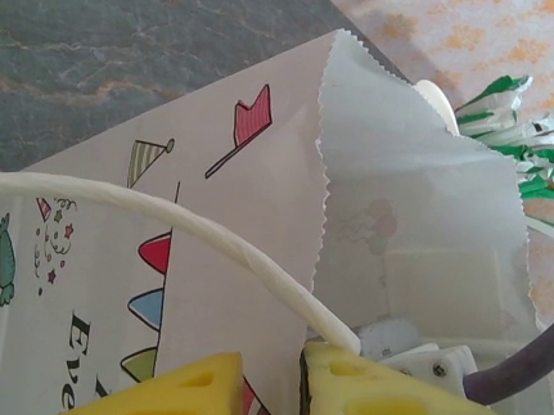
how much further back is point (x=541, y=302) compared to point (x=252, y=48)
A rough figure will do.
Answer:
about 11 inches
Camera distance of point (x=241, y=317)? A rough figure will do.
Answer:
about 4 inches
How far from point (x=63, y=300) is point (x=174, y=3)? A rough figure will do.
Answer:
about 14 inches
